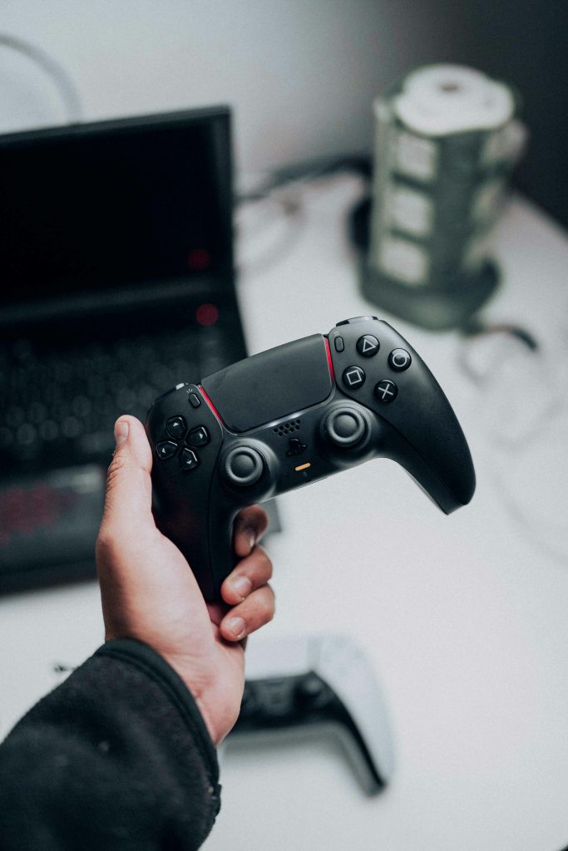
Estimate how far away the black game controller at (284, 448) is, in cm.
37.6
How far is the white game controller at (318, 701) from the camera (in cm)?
45.5
